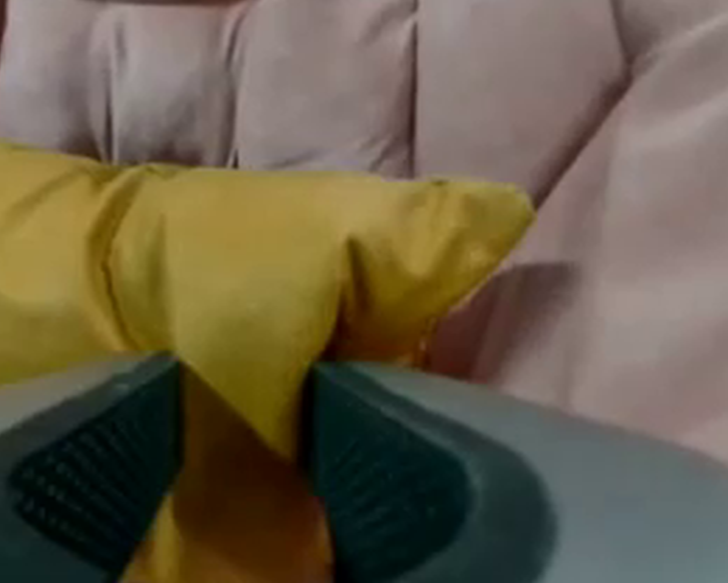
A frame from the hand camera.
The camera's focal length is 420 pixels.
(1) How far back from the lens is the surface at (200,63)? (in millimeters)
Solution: I'd say 232 millimeters.
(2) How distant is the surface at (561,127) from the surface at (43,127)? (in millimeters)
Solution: Around 325 millimeters, point to point.
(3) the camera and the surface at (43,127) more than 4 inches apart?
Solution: yes
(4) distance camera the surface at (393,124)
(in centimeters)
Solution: Roughly 22.5 centimeters from the viewpoint.
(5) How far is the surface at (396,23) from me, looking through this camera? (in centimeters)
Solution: The depth is 21.7 centimeters.
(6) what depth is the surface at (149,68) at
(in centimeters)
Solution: Around 23.2 centimeters.
